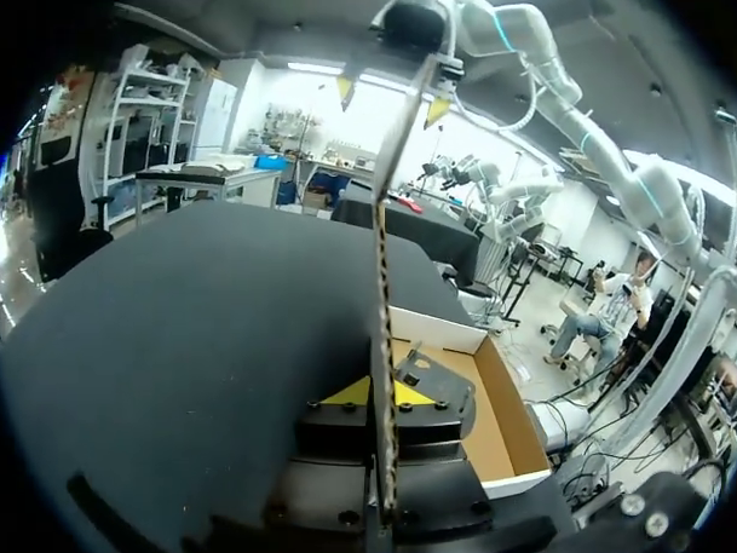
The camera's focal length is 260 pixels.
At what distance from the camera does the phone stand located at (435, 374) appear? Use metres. 0.23 meters
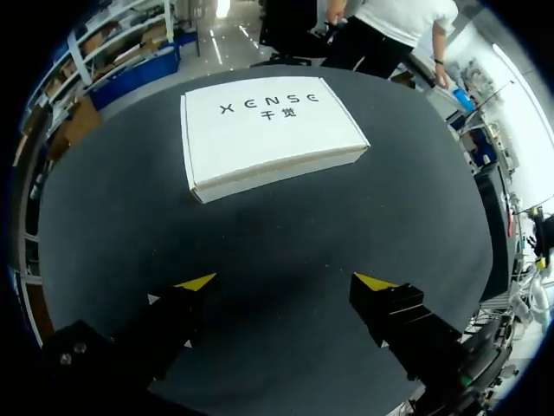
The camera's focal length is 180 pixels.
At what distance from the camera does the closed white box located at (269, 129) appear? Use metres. 0.18 meters
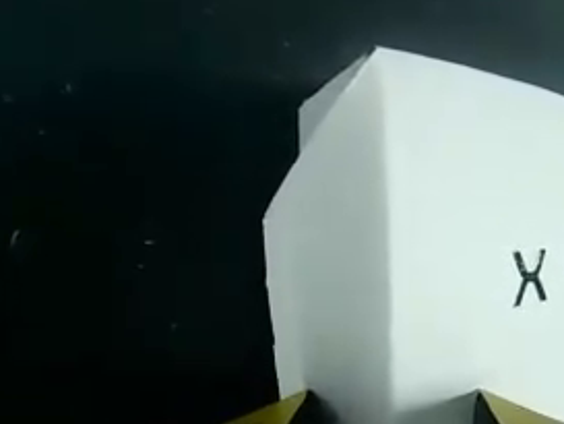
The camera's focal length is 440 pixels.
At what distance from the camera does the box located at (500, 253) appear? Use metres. 0.11 meters
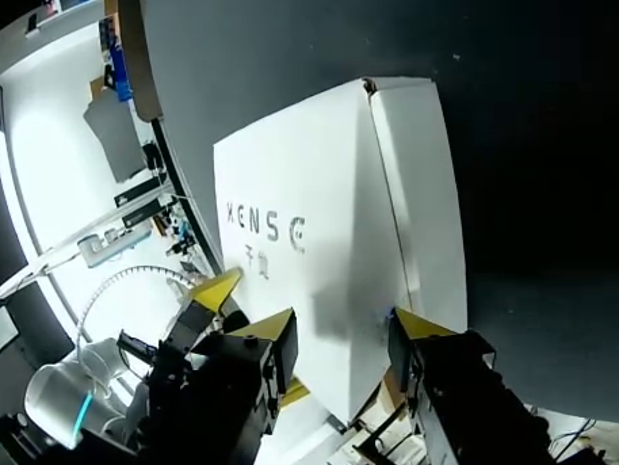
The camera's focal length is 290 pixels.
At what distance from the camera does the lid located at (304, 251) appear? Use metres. 0.12 meters
